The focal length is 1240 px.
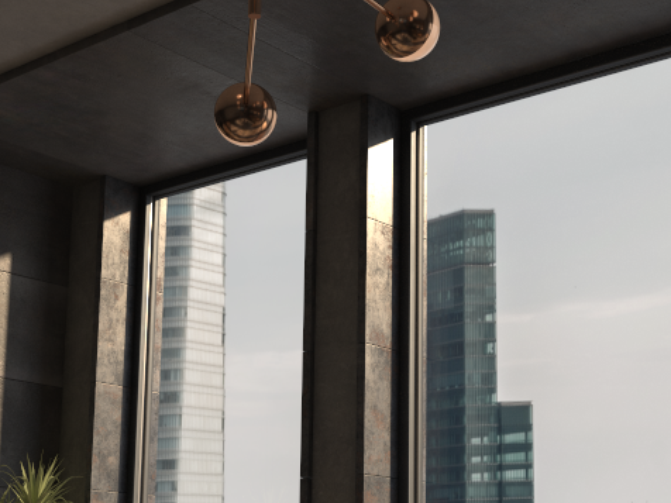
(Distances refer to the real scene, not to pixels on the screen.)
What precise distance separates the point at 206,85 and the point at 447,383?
5.89 feet

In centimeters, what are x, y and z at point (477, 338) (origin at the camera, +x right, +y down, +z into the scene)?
(64, 40, 566)

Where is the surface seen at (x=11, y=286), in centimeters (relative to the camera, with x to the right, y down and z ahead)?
(-181, 20, 694)

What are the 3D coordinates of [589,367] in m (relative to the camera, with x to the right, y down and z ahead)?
(1.07, 0.49, 5.26)

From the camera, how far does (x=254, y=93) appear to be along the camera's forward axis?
378cm

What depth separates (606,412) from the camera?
5.16 meters

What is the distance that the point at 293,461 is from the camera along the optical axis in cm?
620

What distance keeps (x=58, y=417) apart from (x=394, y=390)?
226 cm

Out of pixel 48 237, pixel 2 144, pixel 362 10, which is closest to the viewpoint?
pixel 362 10

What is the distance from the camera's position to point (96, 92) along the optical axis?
6027mm

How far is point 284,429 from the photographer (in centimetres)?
629

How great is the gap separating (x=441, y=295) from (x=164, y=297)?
1.94 metres

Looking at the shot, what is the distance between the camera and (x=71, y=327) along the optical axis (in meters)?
7.15

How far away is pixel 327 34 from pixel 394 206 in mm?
989

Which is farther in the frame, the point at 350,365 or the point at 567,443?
the point at 350,365

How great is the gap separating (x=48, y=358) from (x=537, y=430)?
3041 mm

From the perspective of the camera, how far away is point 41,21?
5.42 m

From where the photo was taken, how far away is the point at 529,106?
5757mm

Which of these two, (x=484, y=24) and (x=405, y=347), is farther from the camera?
(x=405, y=347)

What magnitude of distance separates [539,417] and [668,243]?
0.91 meters

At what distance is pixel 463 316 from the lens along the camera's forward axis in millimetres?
5732

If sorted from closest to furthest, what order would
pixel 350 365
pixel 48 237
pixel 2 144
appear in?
pixel 350 365 → pixel 2 144 → pixel 48 237

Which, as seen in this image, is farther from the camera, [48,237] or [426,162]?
[48,237]
